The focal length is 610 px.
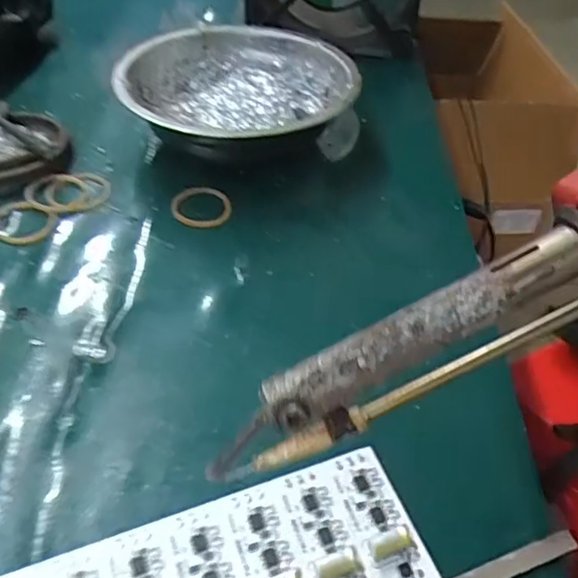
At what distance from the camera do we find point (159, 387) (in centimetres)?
22.8

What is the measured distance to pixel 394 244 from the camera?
0.29m

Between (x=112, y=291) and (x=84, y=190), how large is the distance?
8.4 centimetres

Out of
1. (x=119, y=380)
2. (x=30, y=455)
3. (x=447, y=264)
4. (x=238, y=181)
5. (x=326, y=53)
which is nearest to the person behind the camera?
(x=30, y=455)

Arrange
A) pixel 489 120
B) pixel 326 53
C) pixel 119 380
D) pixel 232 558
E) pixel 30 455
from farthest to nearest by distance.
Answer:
pixel 489 120
pixel 326 53
pixel 119 380
pixel 30 455
pixel 232 558

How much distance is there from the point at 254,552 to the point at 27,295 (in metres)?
0.15

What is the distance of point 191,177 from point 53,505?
0.18 m

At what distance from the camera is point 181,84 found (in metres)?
0.37

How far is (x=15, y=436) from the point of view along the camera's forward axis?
0.684ft

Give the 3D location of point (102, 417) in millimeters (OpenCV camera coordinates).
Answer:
(-66, 45, 217)

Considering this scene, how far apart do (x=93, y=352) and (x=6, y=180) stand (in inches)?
5.02

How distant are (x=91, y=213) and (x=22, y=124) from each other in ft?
0.30

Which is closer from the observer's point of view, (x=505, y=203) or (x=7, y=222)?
(x=7, y=222)

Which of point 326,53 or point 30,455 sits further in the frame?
point 326,53

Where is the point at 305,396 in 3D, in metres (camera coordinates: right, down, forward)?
(0.004, 0.025, 0.144)

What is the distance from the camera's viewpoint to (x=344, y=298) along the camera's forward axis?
26.5 centimetres

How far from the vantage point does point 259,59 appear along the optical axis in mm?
382

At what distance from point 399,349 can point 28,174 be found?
0.24 meters

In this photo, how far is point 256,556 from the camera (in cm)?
18.1

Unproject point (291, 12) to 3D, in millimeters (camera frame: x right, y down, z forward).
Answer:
(2, -216, 479)

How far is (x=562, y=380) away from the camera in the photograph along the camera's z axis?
698mm

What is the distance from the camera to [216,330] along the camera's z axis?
0.811 ft
